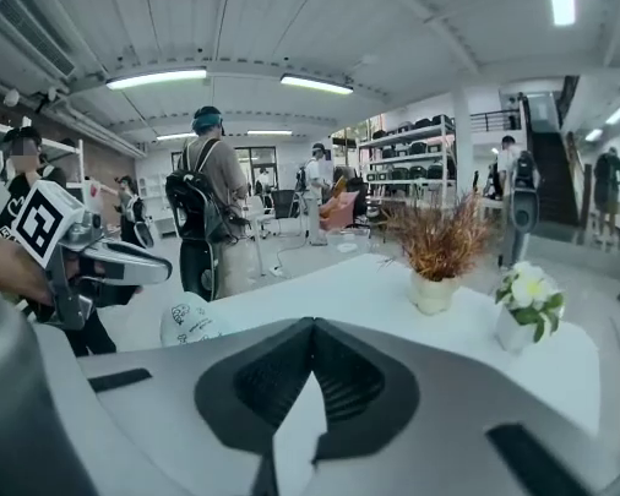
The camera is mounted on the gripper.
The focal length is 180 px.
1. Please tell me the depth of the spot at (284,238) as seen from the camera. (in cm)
372.2 centimeters.
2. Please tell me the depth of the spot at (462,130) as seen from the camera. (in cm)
206.3 centimeters.
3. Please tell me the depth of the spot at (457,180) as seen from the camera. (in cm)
237.1 centimeters.
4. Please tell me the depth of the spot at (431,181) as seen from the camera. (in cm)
243.8 centimeters.
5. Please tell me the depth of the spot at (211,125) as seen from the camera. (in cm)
96.3 centimeters.
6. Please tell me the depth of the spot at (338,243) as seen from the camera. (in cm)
262.3 centimeters.
